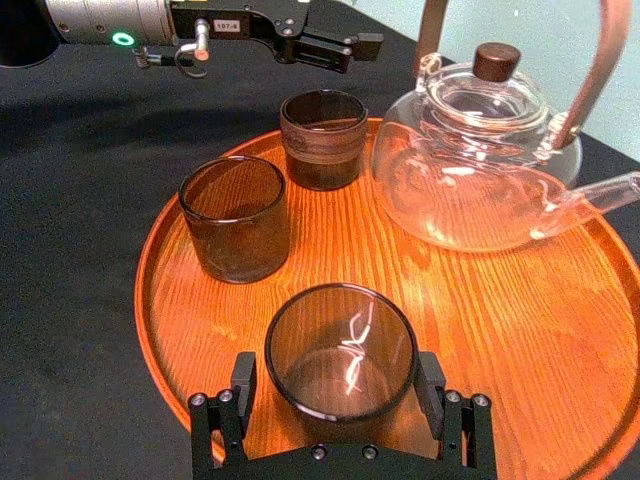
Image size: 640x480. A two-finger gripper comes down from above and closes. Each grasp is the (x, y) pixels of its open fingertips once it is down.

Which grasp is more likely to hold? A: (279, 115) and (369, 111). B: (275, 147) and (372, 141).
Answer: B

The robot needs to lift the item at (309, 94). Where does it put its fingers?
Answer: [[271, 141], [376, 139]]

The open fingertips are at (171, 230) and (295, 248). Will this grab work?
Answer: Yes

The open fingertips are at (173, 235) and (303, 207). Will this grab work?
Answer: Yes

